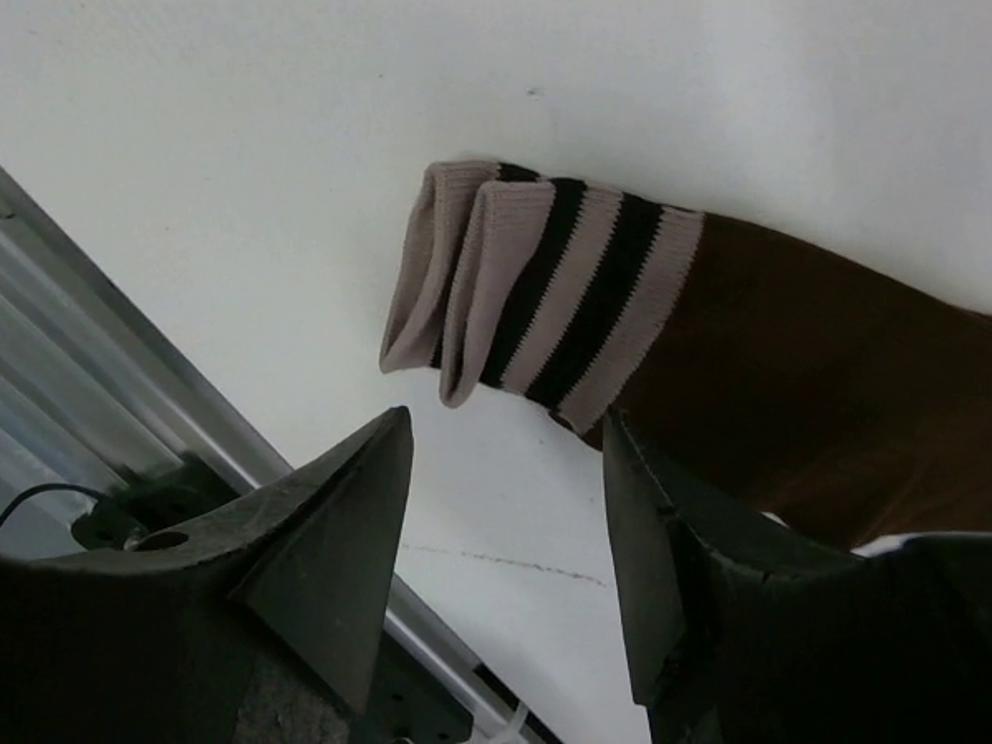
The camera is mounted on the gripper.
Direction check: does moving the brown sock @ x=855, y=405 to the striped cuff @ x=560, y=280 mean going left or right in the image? Left
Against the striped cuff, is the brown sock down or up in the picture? Down
